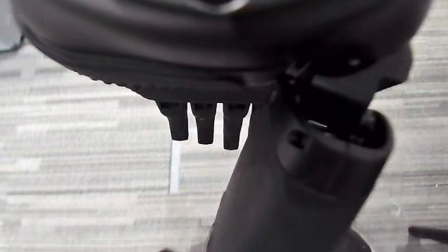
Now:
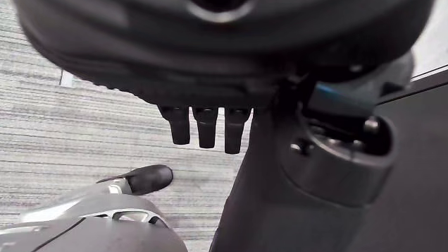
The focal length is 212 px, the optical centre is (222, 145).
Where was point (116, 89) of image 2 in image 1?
moved
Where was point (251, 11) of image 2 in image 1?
on the gripper
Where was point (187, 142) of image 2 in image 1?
on the gripper
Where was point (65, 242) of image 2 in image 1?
out of view
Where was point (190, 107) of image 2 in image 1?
on the gripper
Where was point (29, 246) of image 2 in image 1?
out of view
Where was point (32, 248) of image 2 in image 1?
out of view
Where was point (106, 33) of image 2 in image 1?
on the gripper
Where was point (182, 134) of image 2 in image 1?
on the gripper
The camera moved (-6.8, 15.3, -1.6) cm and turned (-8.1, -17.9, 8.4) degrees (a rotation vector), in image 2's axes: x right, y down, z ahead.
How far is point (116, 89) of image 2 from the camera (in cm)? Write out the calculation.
Same point in image 1: it moved, so can't triangulate
Estimated depth ≈ 5.4 cm
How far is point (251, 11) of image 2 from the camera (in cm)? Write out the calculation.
Same point in image 1: it moves with the camera, so can't triangulate
Estimated depth ≈ 4.2 cm
